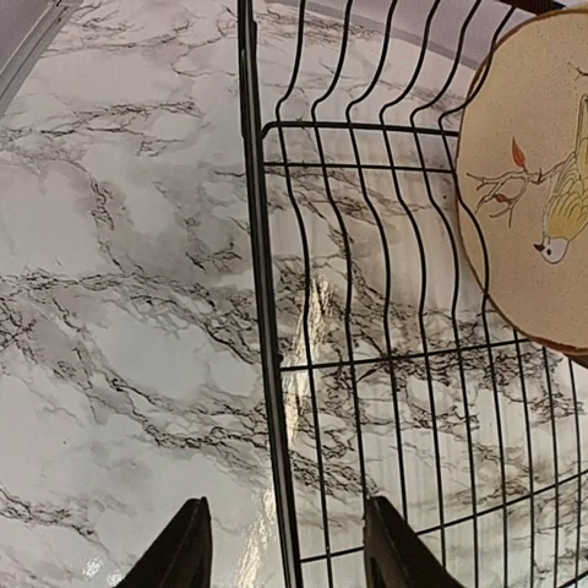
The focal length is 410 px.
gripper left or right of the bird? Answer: left
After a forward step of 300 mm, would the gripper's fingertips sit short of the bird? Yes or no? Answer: No.
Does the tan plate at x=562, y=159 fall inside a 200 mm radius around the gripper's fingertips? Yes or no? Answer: No.
